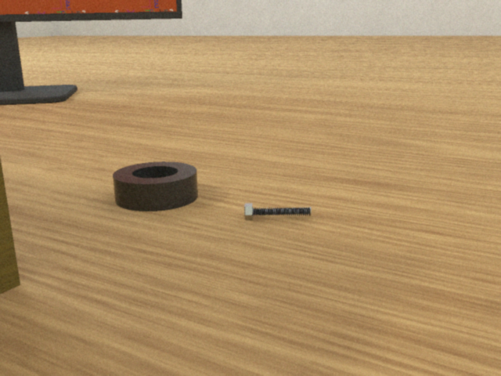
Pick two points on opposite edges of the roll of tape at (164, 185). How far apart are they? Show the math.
Actual size ≈ 5.5 cm
Edges: (114, 188), (197, 184)
Apparent size = sqrt((197 - 114)^2 + (188 - 184)^2) = 83 px
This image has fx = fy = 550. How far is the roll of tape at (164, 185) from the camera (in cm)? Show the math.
Distance = focal length * actual size / apparent size = 550 * 5.5 / 83 = 36.4 cm
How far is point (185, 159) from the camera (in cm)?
49.5
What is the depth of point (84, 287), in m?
0.261
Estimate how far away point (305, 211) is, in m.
0.341
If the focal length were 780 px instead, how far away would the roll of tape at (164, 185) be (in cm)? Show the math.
Distance = focal length * actual size / apparent size = 780 * 5.5 / 83 = 51.7 cm
